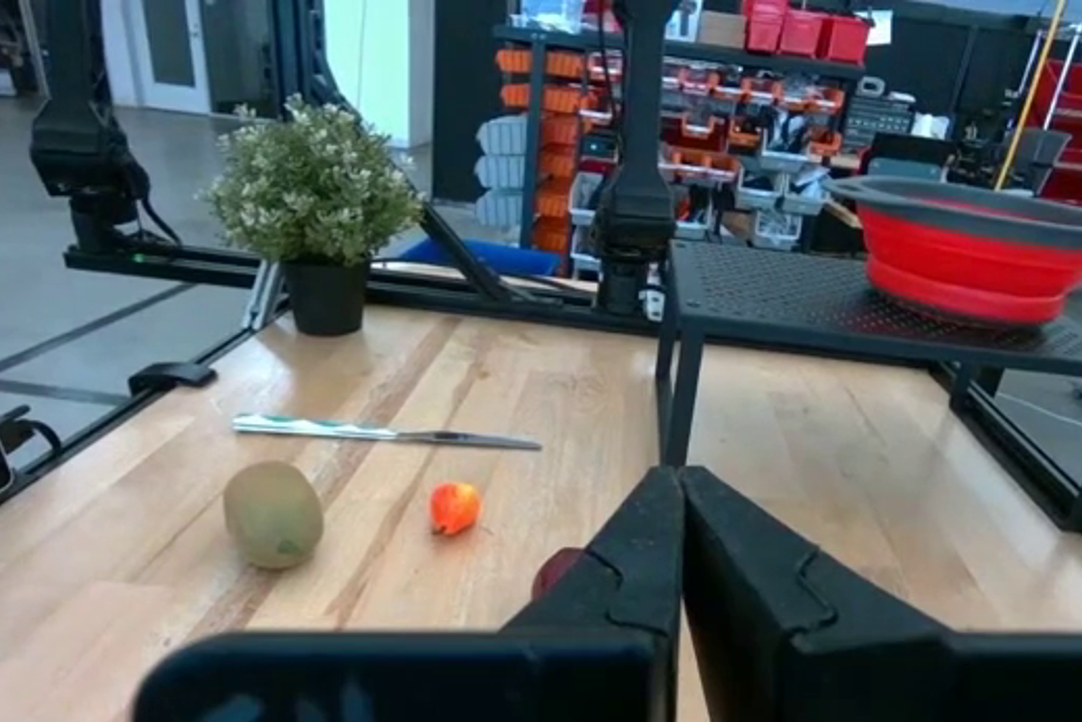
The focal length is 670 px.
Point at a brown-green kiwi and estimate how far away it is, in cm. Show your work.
Location: (269, 500)
Edge pixels: (256, 464), (290, 565)
Apparent span = √((290 - 256)² + (565 - 464)²) = 107 px
True span ≈ 6.1 cm
Depth = focal length × true span / apparent span = 670 × 6.1 / 107 = 38.2 cm
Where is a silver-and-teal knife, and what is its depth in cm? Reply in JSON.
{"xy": [252, 423], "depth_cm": 50.2}
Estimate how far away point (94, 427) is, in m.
0.480
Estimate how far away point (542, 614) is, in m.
0.060
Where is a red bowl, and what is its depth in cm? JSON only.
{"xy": [983, 252], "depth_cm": 43.3}
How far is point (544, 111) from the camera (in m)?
2.567
